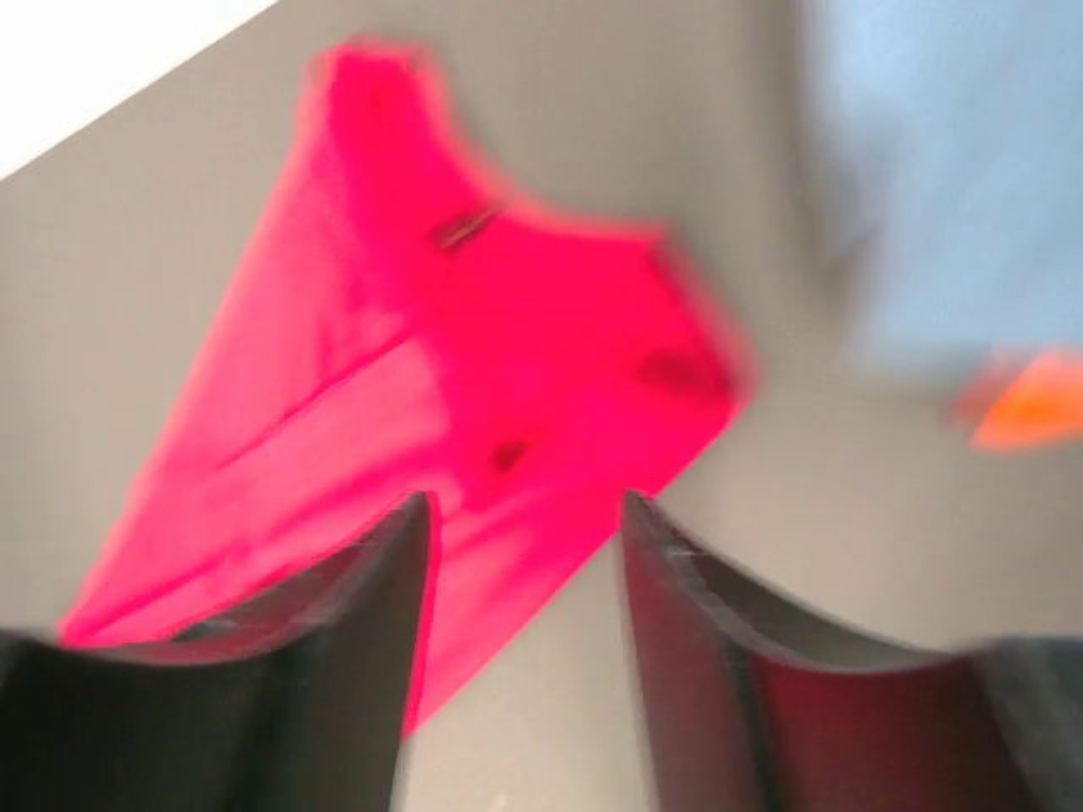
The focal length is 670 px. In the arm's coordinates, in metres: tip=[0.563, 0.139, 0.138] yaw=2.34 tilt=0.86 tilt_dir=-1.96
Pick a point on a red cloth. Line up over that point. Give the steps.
Red cloth: at (423, 330)
Going straight down, the gripper lands at: (657, 436)
Gap right in the picture ~ -0.104 m
Gap up in the picture ~ 0.041 m
Picture right, in the arm's axes = (cos(yaw), sin(yaw)) = (cos(2.34), sin(2.34)) = (-0.696, 0.718)
Picture up, in the arm's axes = (-sin(yaw), cos(yaw)) = (-0.718, -0.696)
Move = gap right * picture right + gap up * picture up = -0.104 * (-0.696, 0.718) + 0.041 * (-0.718, -0.696) = (0.043, -0.103) m
New position = tip + move = (0.563, 0.139) + (0.043, -0.103) = (0.606, 0.036) m
Length of the move = sqrt(0.043**2 + (-0.103)**2) = 0.112 m
Lined up already (within 0.02 m)? 0.112 >= 0.02, so no
